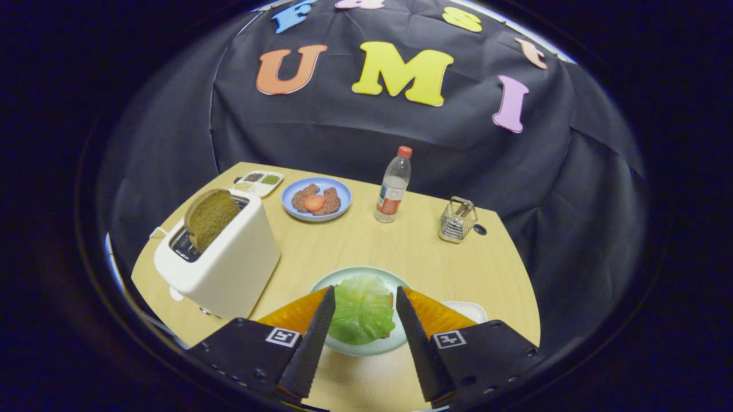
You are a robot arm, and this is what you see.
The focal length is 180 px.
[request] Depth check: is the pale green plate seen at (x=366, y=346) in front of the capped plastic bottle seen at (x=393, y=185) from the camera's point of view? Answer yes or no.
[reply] yes
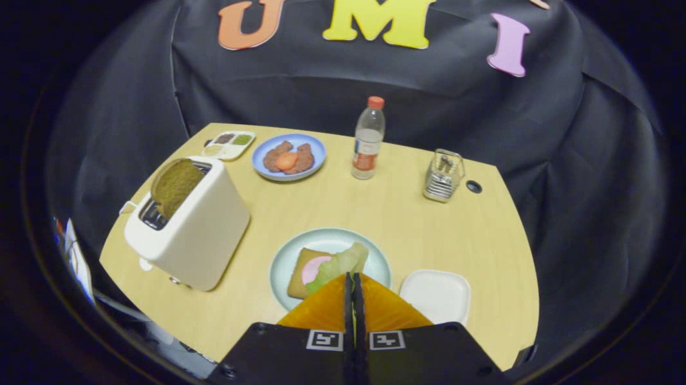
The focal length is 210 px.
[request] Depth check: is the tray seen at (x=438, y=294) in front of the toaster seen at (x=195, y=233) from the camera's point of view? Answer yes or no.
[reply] no
